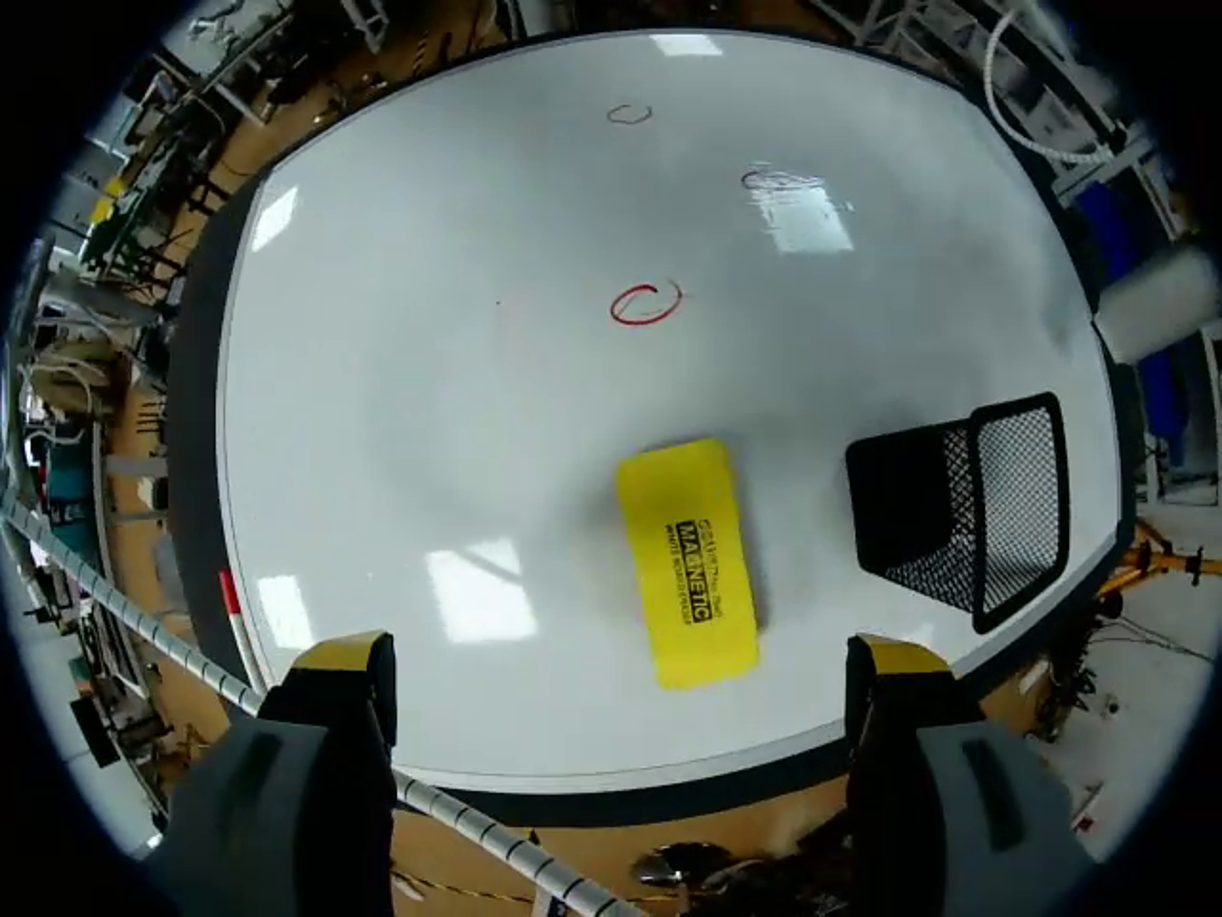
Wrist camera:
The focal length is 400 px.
the yellow block eraser near (676, 491) width (real):
47 millimetres
distance from camera to the yellow block eraser near (676, 491):
168 millimetres
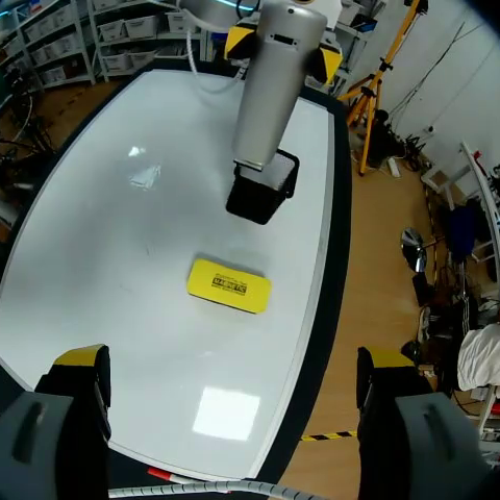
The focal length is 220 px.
the yellow eraser near (213, 281) width (real):
47 millimetres
distance from camera to the yellow eraser near (213, 281):
287 millimetres
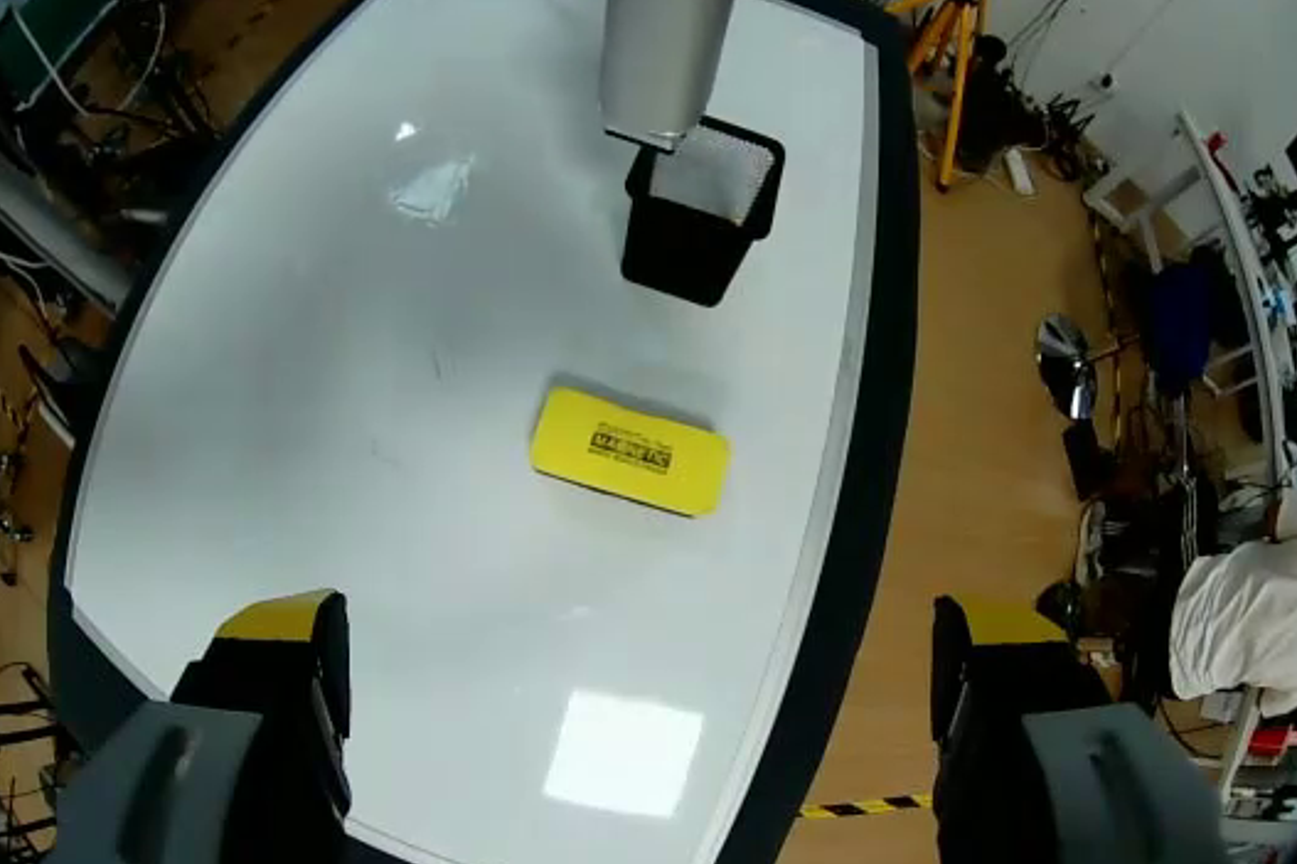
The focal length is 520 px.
distance from camera to the yellow eraser near (591, 441):
287 millimetres
